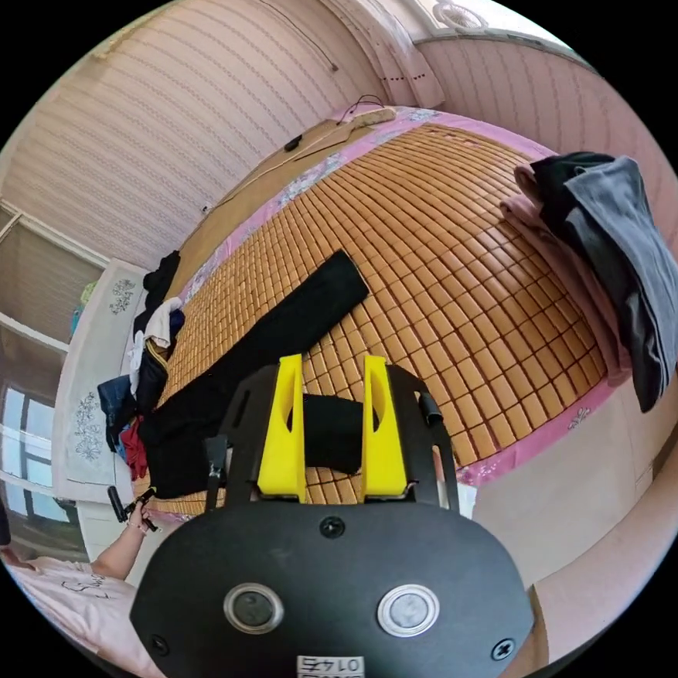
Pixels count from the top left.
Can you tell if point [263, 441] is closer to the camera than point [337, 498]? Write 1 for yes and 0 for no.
1

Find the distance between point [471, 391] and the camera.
About 21.7 centimetres.

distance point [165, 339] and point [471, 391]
About 90.7 centimetres.

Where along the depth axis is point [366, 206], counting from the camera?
About 42.9 centimetres.

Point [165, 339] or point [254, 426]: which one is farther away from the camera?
Point [165, 339].

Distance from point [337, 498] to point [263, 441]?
About 24.7 centimetres.

